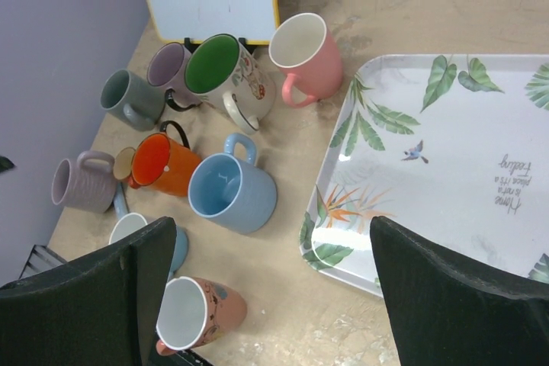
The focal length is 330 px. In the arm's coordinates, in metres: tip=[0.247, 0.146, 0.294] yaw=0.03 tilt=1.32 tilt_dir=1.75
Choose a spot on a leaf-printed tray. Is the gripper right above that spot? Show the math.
Leaf-printed tray: at (457, 158)
Spot straight below the gripper: (394, 281)
Offset right in the image ≈ 0.088 m
Offset up in the image ≈ 0.132 m
Image right, in the arm's axes = (cos(yaw), sin(yaw)) = (cos(0.03), sin(0.03)) = (1.000, 0.030)
Image up, in the arm's axes = (-sin(yaw), cos(yaw)) = (-0.030, 1.000)
Move = offset right × image right + offset up × image up = 0.088 × (1.000, 0.030) + 0.132 × (-0.030, 1.000) = (0.084, 0.135) m
Goal = tip + move = (0.247, 0.146) + (0.084, 0.135) = (0.331, 0.281) m
Distance to move = √(0.084² + 0.135²) = 0.159 m
Lined up (within 0.02 m)? 0.159 ≥ 0.02, so no
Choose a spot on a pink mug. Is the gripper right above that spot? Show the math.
Pink mug: at (306, 42)
Spot straight below the gripper: (394, 281)
Offset right in the image ≈ -0.063 m
Offset up in the image ≈ 0.316 m
Image right, in the arm's axes = (cos(yaw), sin(yaw)) = (cos(0.03), sin(0.03)) = (1.000, 0.030)
Image up, in the arm's axes = (-sin(yaw), cos(yaw)) = (-0.030, 1.000)
Move = offset right × image right + offset up × image up = -0.063 × (1.000, 0.030) + 0.316 × (-0.030, 1.000) = (-0.072, 0.314) m
Goal = tip + move = (0.247, 0.146) + (-0.072, 0.314) = (0.175, 0.460) m
Distance to move = √((-0.072)² + 0.314²) = 0.322 m
Lined up (within 0.02 m)? 0.322 ≥ 0.02, so no
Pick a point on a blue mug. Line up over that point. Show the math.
Blue mug: at (239, 191)
Spot straight below the gripper: (394, 281)
Offset right in the image ≈ -0.158 m
Offset up in the image ≈ 0.110 m
Image right, in the arm's axes = (cos(yaw), sin(yaw)) = (cos(0.03), sin(0.03)) = (1.000, 0.030)
Image up, in the arm's axes = (-sin(yaw), cos(yaw)) = (-0.030, 1.000)
Move = offset right × image right + offset up × image up = -0.158 × (1.000, 0.030) + 0.110 × (-0.030, 1.000) = (-0.161, 0.105) m
Goal = tip + move = (0.247, 0.146) + (-0.161, 0.105) = (0.086, 0.251) m
Distance to move = √((-0.161)² + 0.105²) = 0.192 m
Lined up already (within 0.02 m)? 0.192 ≥ 0.02, so no
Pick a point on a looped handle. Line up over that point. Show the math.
Looped handle: at (165, 123)
Spot straight below the gripper: (394, 281)
Offset right in the image ≈ -0.313 m
Offset up in the image ≈ 0.257 m
Image right, in the arm's axes = (cos(yaw), sin(yaw)) = (cos(0.03), sin(0.03)) = (1.000, 0.030)
Image up, in the arm's axes = (-sin(yaw), cos(yaw)) = (-0.030, 1.000)
Move = offset right × image right + offset up × image up = -0.313 × (1.000, 0.030) + 0.257 × (-0.030, 1.000) = (-0.321, 0.248) m
Goal = tip + move = (0.247, 0.146) + (-0.321, 0.248) = (-0.074, 0.394) m
Distance to move = √((-0.321)² + 0.248²) = 0.406 m
Lined up already (within 0.02 m)? 0.406 ≥ 0.02, so no
